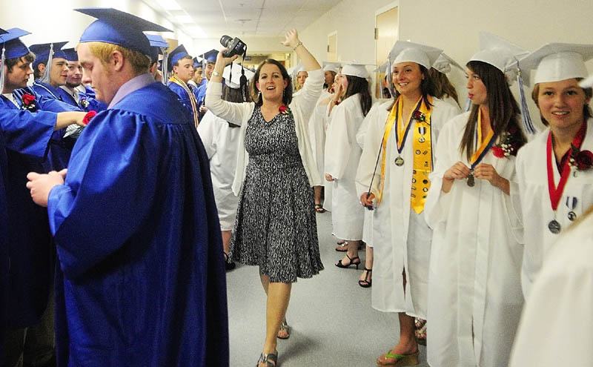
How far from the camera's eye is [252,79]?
2906mm

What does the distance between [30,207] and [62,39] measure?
5229mm

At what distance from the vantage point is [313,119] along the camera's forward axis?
19.9ft

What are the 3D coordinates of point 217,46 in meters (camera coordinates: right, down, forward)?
(-3.04, -5.28, 19.42)

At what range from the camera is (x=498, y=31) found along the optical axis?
3.28m

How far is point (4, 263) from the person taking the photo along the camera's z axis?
1959 mm

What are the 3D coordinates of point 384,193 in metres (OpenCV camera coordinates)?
(0.49, 0.05, 2.80)

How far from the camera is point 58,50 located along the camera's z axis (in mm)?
3594

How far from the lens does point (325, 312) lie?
137 inches

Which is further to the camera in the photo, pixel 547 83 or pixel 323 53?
pixel 323 53

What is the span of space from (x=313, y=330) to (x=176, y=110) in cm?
203

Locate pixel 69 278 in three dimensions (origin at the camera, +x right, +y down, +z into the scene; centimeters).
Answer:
(-67, 28, 149)

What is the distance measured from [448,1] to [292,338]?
9.38 feet

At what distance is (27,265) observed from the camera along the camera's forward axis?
2.23 m

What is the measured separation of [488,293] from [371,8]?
5.20 m

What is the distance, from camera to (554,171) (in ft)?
6.15

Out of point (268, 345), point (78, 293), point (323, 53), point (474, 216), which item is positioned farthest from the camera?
point (323, 53)

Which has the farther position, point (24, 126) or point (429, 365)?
point (429, 365)

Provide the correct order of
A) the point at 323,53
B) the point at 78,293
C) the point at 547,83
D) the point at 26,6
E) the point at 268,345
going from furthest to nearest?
the point at 323,53
the point at 26,6
the point at 268,345
the point at 547,83
the point at 78,293

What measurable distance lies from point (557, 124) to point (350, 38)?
21.2ft

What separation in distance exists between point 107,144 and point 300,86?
20.3 feet

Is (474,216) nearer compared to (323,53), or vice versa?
(474,216)

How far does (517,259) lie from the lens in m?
2.22
